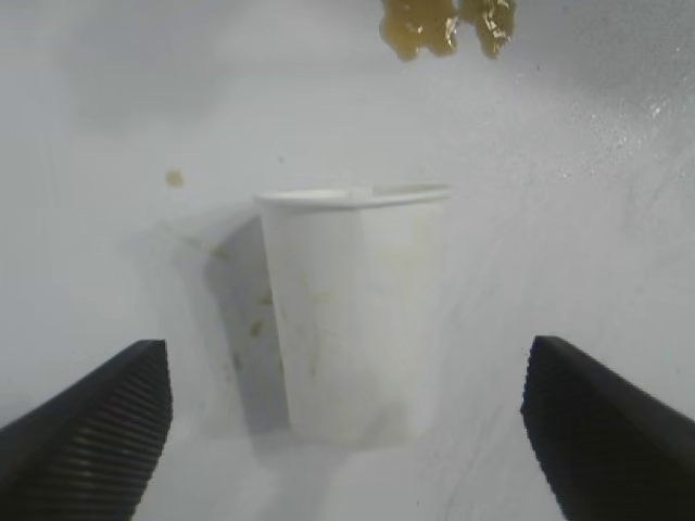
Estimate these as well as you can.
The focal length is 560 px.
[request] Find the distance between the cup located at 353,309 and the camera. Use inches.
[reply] Roughly 6.5 in.
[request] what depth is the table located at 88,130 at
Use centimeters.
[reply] Roughly 20.8 cm.
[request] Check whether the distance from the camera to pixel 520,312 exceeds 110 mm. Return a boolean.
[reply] True
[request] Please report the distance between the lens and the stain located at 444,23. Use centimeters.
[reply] Roughly 22.5 cm.
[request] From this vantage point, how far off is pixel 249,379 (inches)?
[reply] Roughly 8.4 in.
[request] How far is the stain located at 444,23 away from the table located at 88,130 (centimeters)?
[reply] Roughly 14.3 cm.
